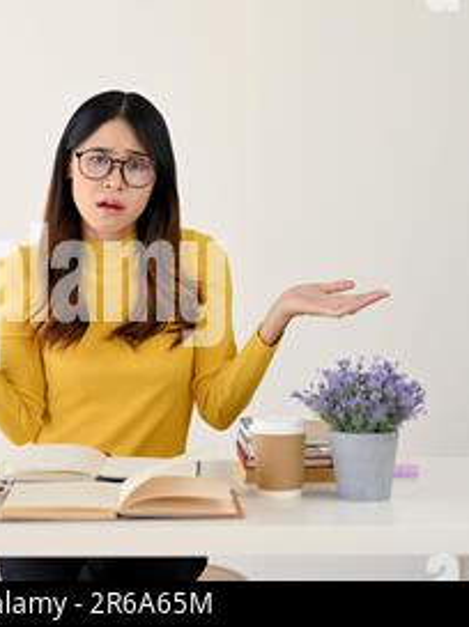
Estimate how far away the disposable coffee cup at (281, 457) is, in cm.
196.2
